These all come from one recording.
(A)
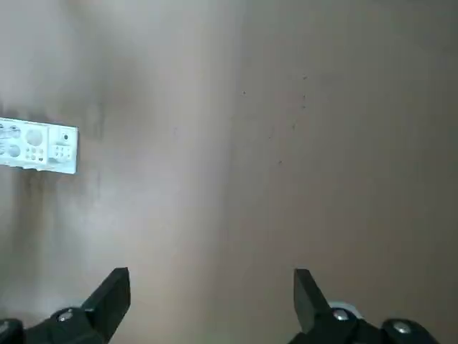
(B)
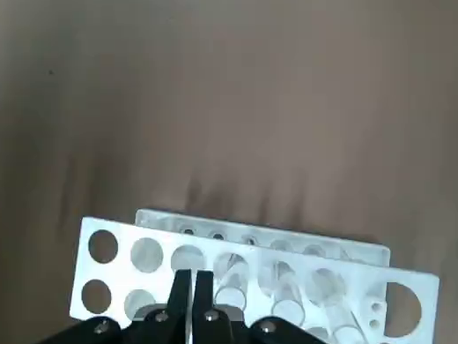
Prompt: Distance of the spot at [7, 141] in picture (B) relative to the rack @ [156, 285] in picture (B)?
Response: About 10.0 inches

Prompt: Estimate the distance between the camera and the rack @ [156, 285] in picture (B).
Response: About 8.8 inches

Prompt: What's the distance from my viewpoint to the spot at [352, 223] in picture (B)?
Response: About 11.4 inches

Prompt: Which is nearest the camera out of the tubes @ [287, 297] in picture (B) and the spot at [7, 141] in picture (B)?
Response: The tubes @ [287, 297] in picture (B)

